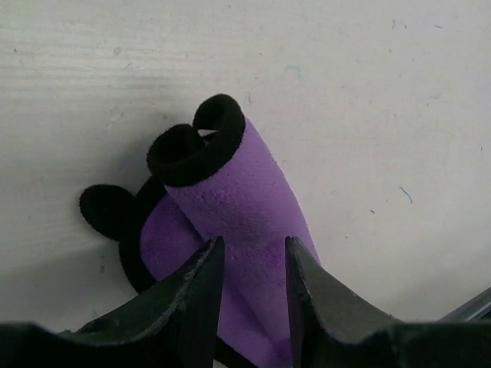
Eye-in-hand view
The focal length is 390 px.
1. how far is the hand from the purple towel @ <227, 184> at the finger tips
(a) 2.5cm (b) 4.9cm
(a)
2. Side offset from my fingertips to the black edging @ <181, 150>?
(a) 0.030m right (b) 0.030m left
(b)
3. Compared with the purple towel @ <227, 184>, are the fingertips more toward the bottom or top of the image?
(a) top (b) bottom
(b)
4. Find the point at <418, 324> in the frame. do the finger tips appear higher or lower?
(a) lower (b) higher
(b)
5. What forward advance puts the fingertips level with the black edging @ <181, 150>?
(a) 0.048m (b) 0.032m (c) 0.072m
(b)
